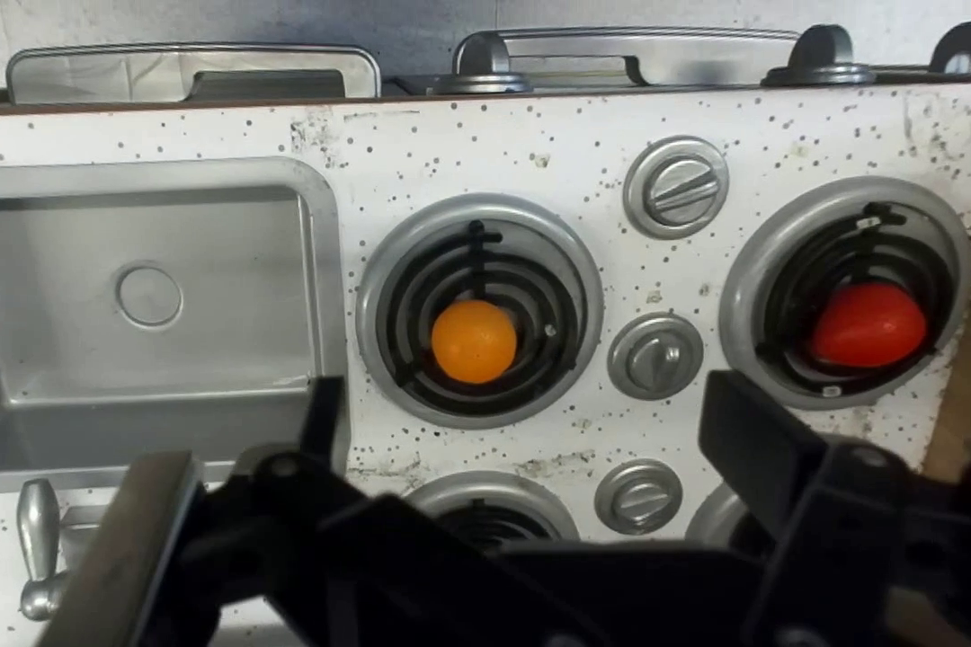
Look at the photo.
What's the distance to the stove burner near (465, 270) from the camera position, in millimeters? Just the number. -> 335
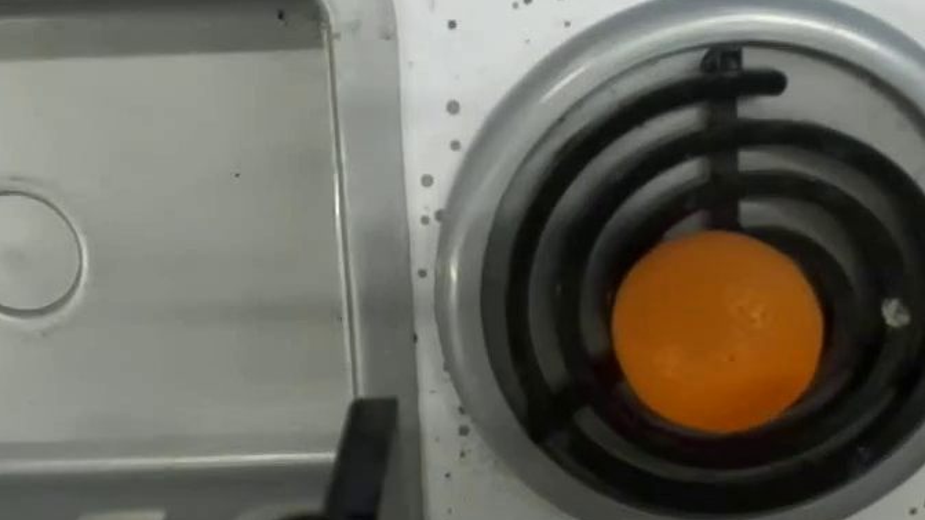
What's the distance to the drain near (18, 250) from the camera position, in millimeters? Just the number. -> 310
